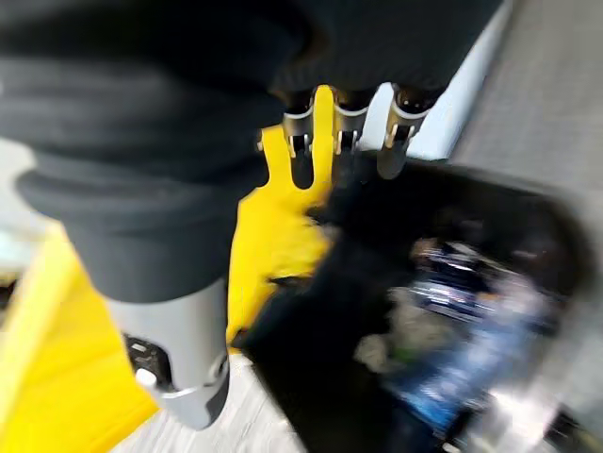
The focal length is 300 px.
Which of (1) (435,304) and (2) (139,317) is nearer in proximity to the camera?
(2) (139,317)

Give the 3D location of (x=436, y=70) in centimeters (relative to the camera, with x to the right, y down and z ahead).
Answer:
(3.7, -4.3, 7.5)

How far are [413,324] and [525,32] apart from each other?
0.616 metres

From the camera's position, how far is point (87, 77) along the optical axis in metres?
0.041

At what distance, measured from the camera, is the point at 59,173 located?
0.050m

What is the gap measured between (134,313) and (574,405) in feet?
2.109

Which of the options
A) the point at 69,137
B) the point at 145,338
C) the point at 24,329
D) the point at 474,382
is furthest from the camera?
the point at 474,382

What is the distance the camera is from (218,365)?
79mm

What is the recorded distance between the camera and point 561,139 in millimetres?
544

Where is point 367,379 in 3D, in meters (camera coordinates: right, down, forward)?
(0.121, 0.216, 0.458)

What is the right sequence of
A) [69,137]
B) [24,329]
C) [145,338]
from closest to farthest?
[69,137], [145,338], [24,329]

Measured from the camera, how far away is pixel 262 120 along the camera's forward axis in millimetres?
60

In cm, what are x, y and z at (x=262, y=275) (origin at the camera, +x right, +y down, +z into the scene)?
(-3.5, 4.6, 38.5)

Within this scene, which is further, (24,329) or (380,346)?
(380,346)

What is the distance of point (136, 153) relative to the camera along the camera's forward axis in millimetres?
47

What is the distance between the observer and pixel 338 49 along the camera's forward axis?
6.3 cm

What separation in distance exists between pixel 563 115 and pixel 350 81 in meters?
0.711

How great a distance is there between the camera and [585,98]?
1.781 ft

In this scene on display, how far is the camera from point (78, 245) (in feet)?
0.188

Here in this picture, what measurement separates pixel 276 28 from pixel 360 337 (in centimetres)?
48.7

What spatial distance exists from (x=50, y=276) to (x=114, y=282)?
120 mm

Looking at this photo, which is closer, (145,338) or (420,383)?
(145,338)

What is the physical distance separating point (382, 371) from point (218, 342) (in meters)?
0.461
